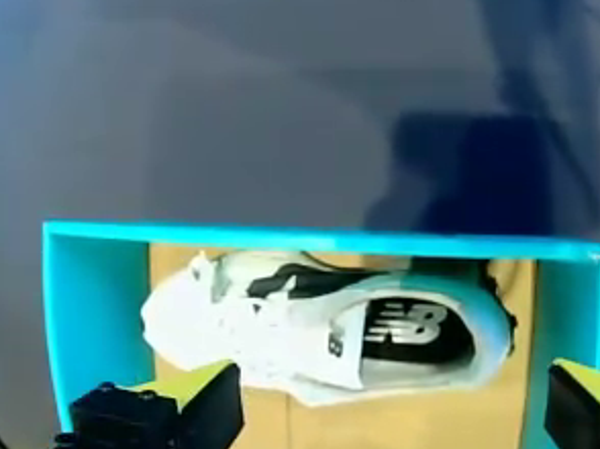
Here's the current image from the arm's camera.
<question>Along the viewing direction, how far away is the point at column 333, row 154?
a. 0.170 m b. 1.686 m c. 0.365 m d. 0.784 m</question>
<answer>c. 0.365 m</answer>
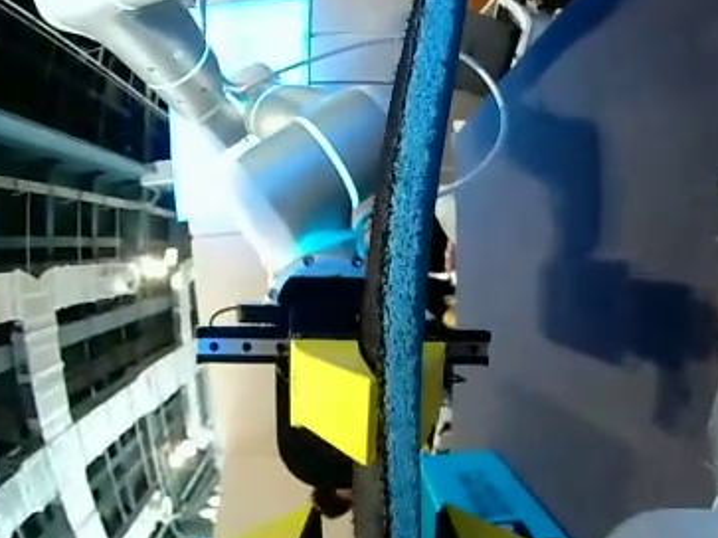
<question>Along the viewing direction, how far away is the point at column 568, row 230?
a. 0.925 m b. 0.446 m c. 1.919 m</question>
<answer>b. 0.446 m</answer>
